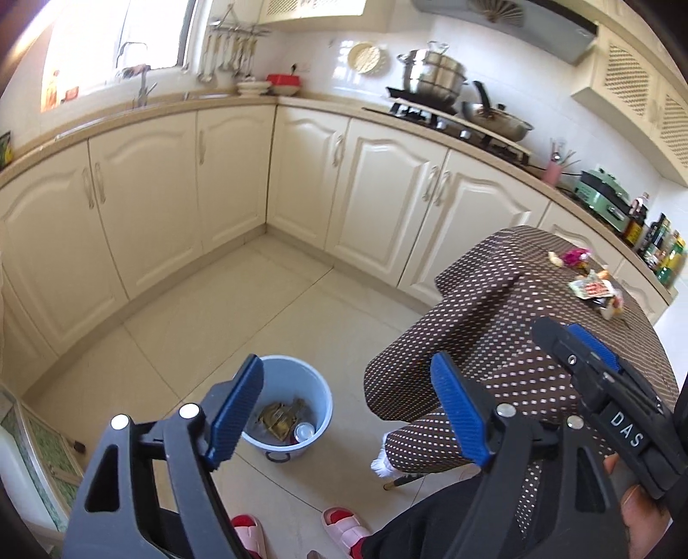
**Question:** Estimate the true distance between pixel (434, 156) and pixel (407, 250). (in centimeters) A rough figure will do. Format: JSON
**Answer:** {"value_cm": 42}

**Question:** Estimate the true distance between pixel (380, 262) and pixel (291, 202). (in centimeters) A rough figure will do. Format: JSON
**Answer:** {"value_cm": 54}

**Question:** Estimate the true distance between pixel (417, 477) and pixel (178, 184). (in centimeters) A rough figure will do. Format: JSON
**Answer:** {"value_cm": 126}

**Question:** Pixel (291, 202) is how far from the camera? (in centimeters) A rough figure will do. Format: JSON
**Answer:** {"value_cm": 128}

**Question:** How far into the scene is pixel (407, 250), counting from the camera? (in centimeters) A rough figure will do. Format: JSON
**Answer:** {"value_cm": 109}

